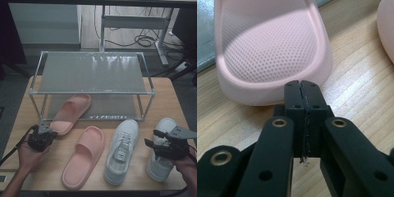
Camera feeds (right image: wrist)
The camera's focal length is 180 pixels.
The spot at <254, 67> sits 11.1 centimetres from the camera.
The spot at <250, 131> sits 13.9 centimetres from the camera.
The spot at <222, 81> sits 11.6 centimetres from the camera.
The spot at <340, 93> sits 15.3 centimetres from the camera.
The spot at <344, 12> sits 19.7 centimetres from the camera.
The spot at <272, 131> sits 7.0 centimetres from the camera.
